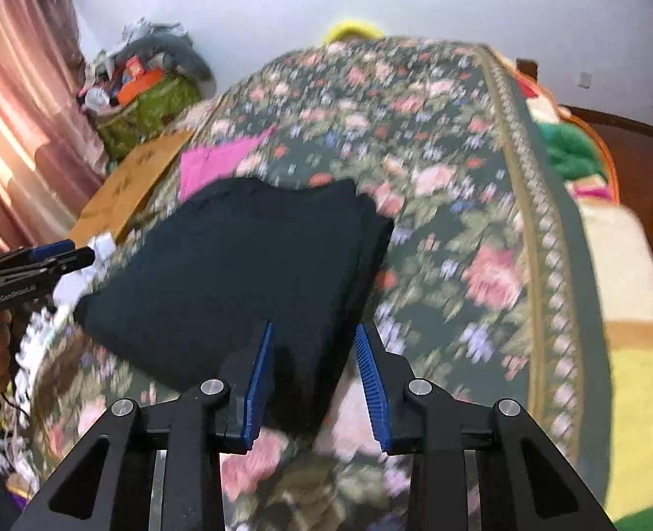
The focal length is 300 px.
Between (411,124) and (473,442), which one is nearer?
(473,442)

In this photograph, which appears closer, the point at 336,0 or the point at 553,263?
the point at 553,263

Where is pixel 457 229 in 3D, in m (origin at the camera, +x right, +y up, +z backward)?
(0.121, 0.032, -0.260)

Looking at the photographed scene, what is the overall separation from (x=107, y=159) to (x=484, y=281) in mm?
2034

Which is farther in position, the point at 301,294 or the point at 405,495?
the point at 301,294

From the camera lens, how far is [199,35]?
4.095 feet

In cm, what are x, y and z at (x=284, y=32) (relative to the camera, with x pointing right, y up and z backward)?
(-20.2, 120.4, -121.2)

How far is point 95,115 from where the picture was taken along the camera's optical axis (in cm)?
127.8

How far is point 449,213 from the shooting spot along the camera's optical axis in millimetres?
279

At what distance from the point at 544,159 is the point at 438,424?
0.358m

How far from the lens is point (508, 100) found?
0.369 metres

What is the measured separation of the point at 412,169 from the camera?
35.9 centimetres

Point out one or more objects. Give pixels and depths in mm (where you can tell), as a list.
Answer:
- pink curtain [0,95]
- bedspread [459,207]: 278 mm
- green bag [146,110]: 1246 mm

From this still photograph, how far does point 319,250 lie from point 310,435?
0.124m

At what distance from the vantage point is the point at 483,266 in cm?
22.0

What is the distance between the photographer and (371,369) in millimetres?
95

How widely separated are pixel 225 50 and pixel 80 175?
1125mm

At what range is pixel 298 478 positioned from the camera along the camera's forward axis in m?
0.119
